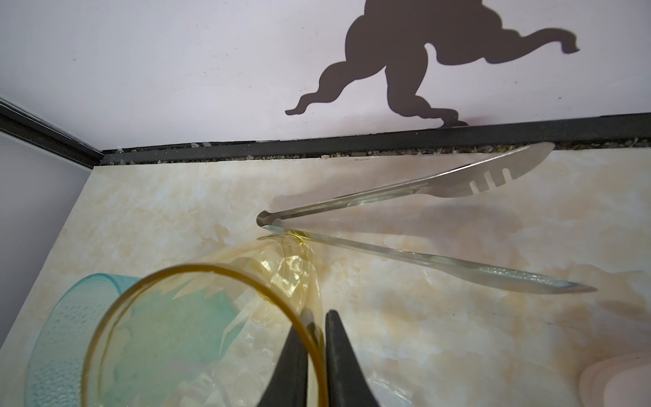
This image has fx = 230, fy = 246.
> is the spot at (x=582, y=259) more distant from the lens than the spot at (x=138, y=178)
No.
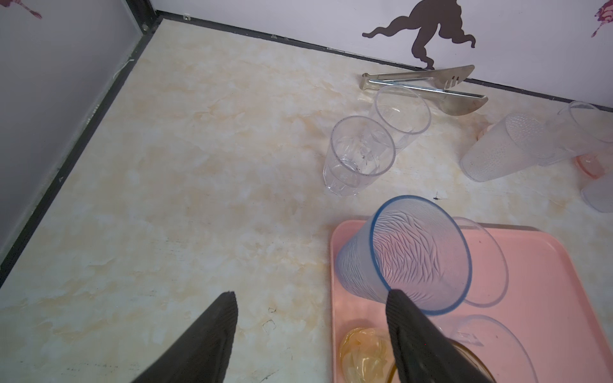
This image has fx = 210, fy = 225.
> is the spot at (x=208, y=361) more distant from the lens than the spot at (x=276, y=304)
No.
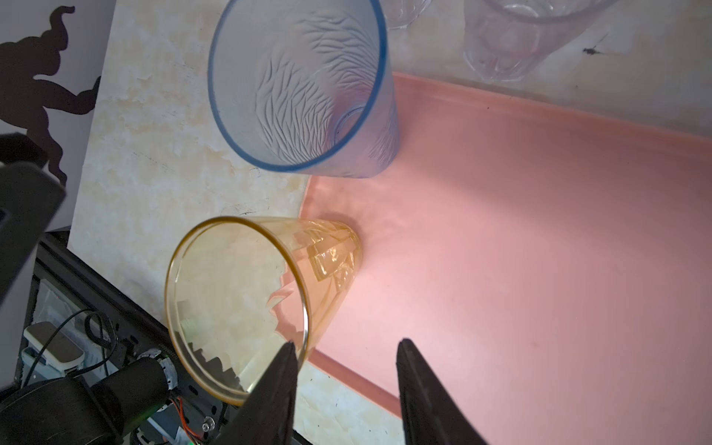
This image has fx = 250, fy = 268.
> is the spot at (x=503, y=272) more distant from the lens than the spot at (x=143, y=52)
No.
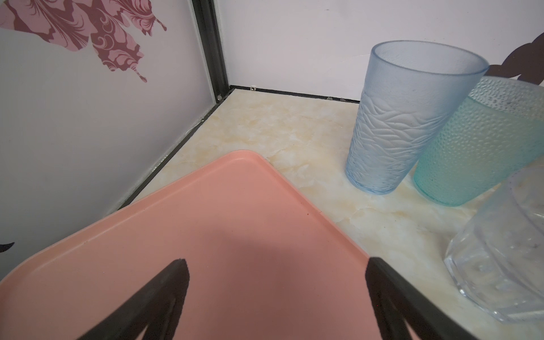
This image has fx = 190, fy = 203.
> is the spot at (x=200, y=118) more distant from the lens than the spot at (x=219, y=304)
Yes.
